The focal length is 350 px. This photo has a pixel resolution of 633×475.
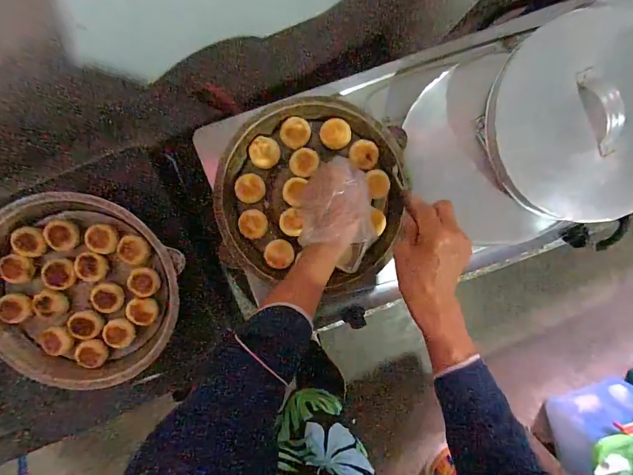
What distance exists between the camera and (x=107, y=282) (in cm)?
48.3

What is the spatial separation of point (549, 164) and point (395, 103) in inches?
8.94

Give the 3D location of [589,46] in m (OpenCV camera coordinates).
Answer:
(0.320, -0.222, 0.403)

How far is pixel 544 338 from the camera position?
1.19m

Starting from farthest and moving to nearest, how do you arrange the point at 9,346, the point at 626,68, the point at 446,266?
1. the point at 9,346
2. the point at 626,68
3. the point at 446,266

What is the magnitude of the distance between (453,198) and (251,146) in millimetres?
292

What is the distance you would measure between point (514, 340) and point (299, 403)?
92.7 centimetres

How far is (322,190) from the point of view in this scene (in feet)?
1.32

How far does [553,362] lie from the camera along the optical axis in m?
1.20

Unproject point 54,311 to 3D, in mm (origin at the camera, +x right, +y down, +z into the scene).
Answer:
(-353, 101, 482)

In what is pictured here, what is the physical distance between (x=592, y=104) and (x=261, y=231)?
0.44 m

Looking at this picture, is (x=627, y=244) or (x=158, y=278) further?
(x=627, y=244)

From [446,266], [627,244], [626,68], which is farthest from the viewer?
[627,244]

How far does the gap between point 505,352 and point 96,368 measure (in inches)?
49.38

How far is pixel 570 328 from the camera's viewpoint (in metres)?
1.17

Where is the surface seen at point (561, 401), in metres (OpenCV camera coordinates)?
(0.824, 0.552, 1.119)

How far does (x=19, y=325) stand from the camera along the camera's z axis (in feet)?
1.59

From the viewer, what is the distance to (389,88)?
1.735ft

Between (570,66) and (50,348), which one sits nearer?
(570,66)

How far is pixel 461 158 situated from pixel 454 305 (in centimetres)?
23.1

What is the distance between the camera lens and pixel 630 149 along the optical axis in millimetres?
420

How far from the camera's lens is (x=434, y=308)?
345 millimetres

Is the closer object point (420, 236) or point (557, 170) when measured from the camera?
point (420, 236)
